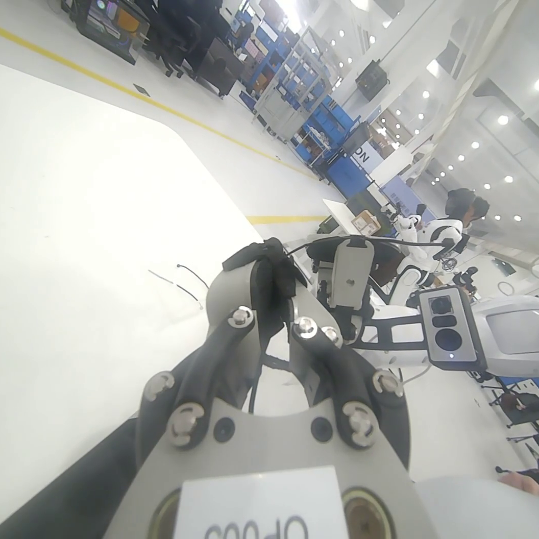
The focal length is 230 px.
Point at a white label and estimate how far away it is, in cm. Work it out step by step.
Location: (257, 504)
Endpoints: (177, 502), (341, 502)
Apparent size = 341 − 177 = 164 px
Real size ≈ 3.5 cm
Depth = focal length × real size ÷ apparent size = 230 × 3.5 ÷ 164 = 4.9 cm
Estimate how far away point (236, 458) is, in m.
0.056
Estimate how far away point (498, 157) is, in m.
5.261
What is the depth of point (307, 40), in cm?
439.9
